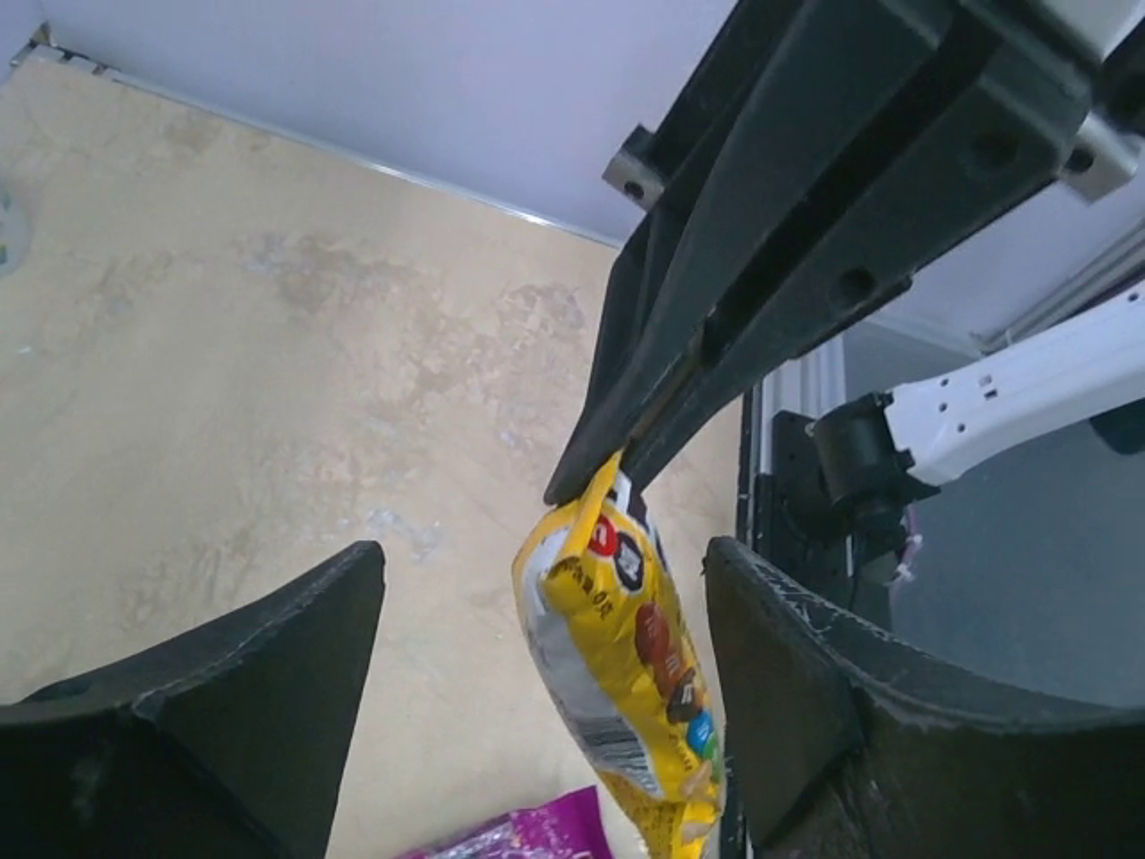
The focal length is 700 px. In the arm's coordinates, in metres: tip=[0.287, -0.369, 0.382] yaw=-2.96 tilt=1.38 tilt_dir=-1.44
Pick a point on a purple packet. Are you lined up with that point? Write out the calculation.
Purple packet: at (559, 831)
Spot straight below the gripper: (542, 552)
Offset right in the image: about 0.081 m
Offset up in the image: about -0.044 m
Image right, in the arm's axes = (cos(yaw), sin(yaw)) = (cos(-2.96), sin(-2.96)) = (-0.984, -0.181)
Image up, in the arm's axes = (-sin(yaw), cos(yaw)) = (0.181, -0.984)
Move = offset right * image right + offset up * image up = 0.081 * (-0.984, -0.181) + (-0.044) * (0.181, -0.984) = (-0.088, 0.029) m
New position = tip + move = (0.287, -0.369) + (-0.088, 0.029) = (0.199, -0.340) m
Distance to move = sqrt((-0.088)^2 + 0.029^2) = 0.093 m
Lined up (within 0.02 m)? 0.093 >= 0.02, so no
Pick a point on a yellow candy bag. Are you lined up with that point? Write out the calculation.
Yellow candy bag: at (598, 603)
Spot straight below the gripper: (542, 552)
Offset right in the image: about 0.007 m
Offset up in the image: about -0.016 m
Image right, in the arm's axes = (cos(yaw), sin(yaw)) = (cos(-2.96), sin(-2.96)) = (-0.984, -0.181)
Image up, in the arm's axes = (-sin(yaw), cos(yaw)) = (0.181, -0.984)
Move = offset right * image right + offset up * image up = 0.007 * (-0.984, -0.181) + (-0.016) * (0.181, -0.984) = (-0.010, 0.014) m
New position = tip + move = (0.287, -0.369) + (-0.010, 0.014) = (0.277, -0.355) m
Distance to move = sqrt((-0.010)^2 + 0.014^2) = 0.017 m
Lined up (within 0.02 m)? 0.017 < 0.02, so yes
